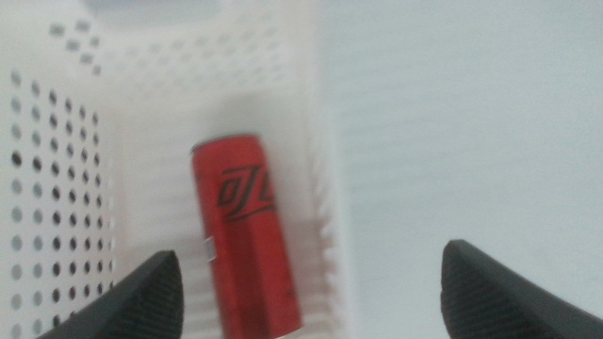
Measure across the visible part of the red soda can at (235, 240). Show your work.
Actual span ≈ 4.6 cm
Edges: (208, 246), (281, 231)
Apparent span = √((281 − 208)² + (246 − 231)²) = 75 px
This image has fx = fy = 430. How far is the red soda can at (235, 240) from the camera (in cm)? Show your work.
Distance = focal length × actual span / apparent span = 430 × 4.6 / 75 = 26.4 cm
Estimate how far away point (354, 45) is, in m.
0.373
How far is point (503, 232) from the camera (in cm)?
32.9
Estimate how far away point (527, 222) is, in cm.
32.9
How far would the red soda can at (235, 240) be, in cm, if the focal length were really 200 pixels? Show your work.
Distance = focal length × actual span / apparent span = 200 × 4.6 / 75 = 12.3 cm
